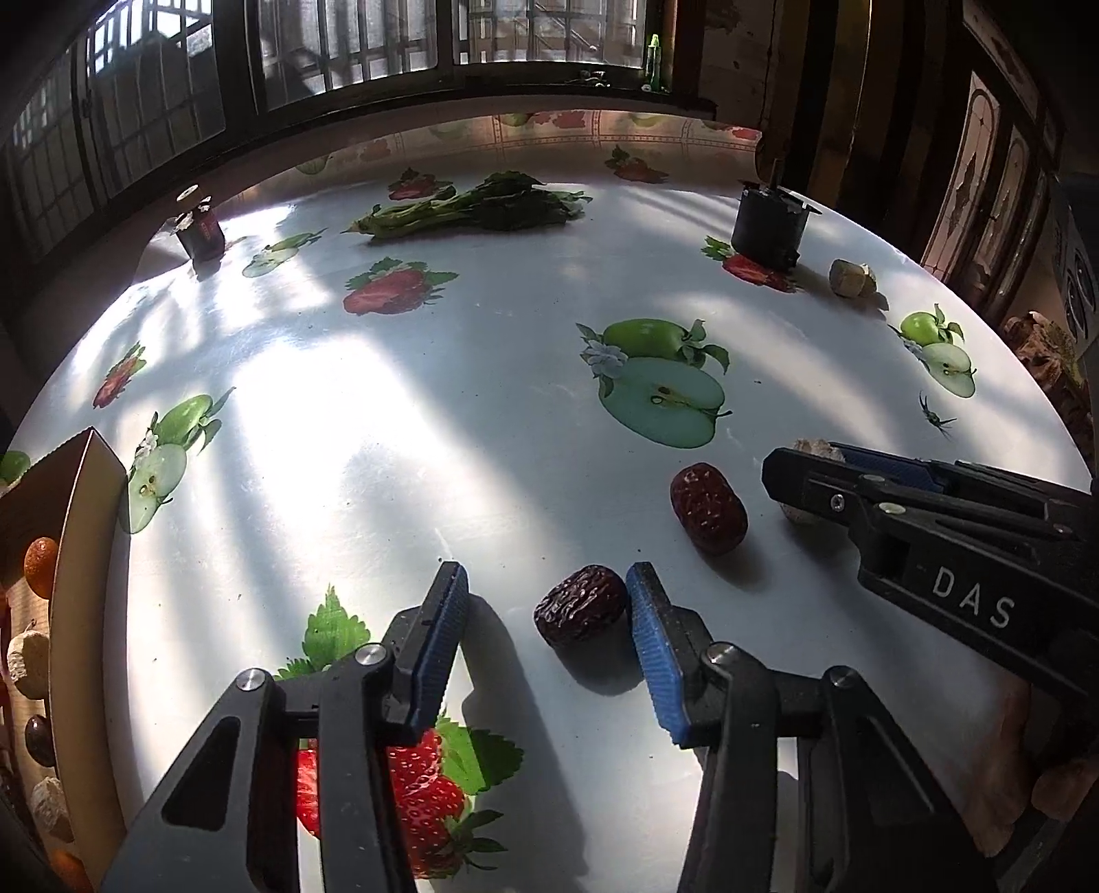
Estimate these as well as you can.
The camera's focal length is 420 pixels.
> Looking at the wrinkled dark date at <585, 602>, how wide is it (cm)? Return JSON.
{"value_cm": 1.7}
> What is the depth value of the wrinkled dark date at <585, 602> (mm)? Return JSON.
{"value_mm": 108}
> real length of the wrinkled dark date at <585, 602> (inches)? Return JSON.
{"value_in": 1.1}
